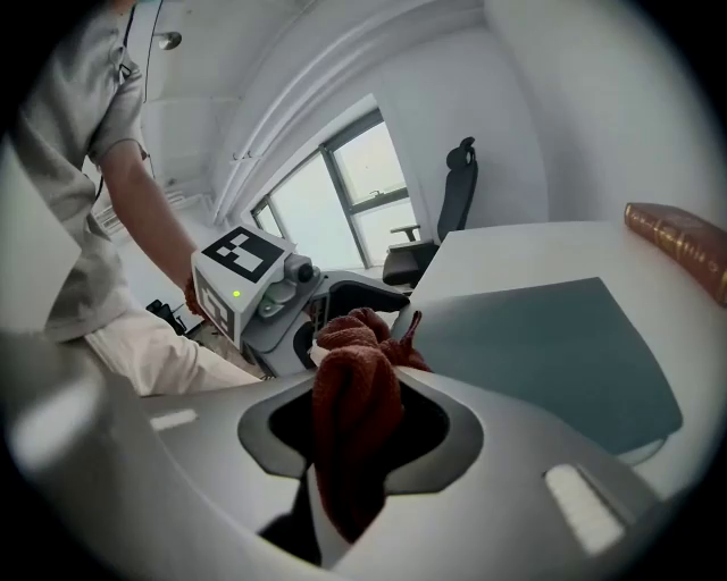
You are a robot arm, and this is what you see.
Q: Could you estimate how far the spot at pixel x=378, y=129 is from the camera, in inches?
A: about 55.6 inches
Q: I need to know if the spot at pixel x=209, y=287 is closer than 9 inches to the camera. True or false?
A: true
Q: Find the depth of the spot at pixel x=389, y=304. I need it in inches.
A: about 7.9 inches
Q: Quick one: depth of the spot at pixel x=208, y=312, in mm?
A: about 117 millimetres
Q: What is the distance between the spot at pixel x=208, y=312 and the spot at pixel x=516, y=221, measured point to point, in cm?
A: about 165.8 centimetres
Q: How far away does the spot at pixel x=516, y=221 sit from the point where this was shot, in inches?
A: about 39.8 inches
